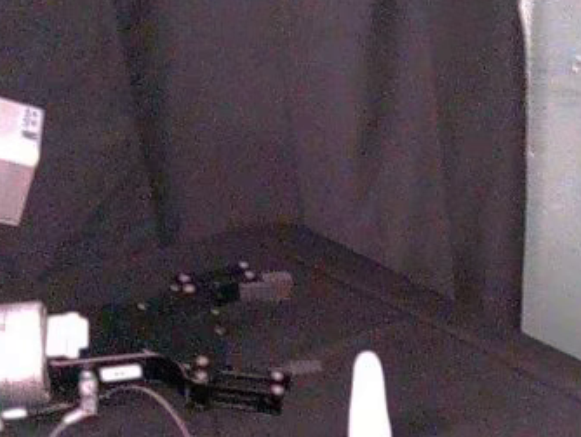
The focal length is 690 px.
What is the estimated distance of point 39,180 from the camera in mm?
780

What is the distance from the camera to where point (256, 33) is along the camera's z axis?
32.54 inches

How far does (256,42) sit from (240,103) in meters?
0.075

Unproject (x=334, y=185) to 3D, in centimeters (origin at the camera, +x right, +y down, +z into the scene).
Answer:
(6.0, -4.4, 91.9)

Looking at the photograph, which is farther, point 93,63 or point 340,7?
point 340,7

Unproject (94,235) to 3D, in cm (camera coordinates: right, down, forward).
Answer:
(-23.3, 2.1, 83.1)

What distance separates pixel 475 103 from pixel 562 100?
0.351 ft

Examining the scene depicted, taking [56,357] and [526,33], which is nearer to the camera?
[56,357]

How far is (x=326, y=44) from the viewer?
85.2 centimetres

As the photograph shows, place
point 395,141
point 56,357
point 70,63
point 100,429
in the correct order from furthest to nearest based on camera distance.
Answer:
point 395,141
point 70,63
point 100,429
point 56,357

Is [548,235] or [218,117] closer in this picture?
[218,117]

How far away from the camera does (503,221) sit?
0.908m

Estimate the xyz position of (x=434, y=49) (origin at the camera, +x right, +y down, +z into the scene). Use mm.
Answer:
(182, -213, 865)

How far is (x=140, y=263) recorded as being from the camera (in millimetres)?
826

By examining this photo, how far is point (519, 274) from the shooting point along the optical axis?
93.8cm

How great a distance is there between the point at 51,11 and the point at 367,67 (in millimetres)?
373

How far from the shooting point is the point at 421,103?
35.00 inches

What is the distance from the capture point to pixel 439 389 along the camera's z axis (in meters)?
0.524

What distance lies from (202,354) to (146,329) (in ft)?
0.122

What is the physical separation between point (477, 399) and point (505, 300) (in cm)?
46.9

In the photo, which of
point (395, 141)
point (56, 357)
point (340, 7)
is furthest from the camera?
point (395, 141)

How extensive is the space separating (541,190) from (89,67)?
0.587 m

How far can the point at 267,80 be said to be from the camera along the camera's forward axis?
2.789 ft
